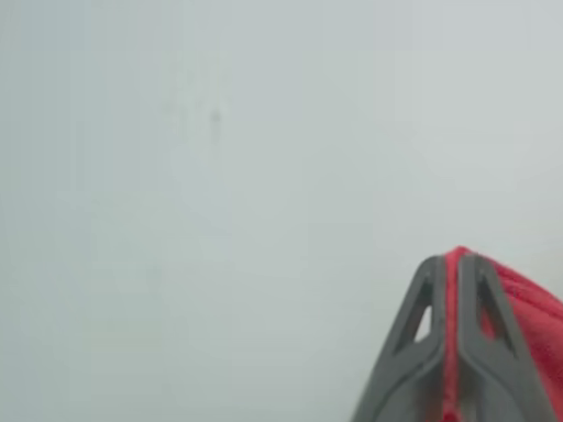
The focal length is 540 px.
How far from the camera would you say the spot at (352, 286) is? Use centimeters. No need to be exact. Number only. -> 51
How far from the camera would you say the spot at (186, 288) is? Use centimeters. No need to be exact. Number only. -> 50
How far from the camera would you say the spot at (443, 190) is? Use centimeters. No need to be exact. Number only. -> 51
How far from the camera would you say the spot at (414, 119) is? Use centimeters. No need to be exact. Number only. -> 49
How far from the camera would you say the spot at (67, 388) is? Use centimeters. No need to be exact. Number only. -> 50
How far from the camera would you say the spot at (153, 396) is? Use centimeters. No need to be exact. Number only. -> 51
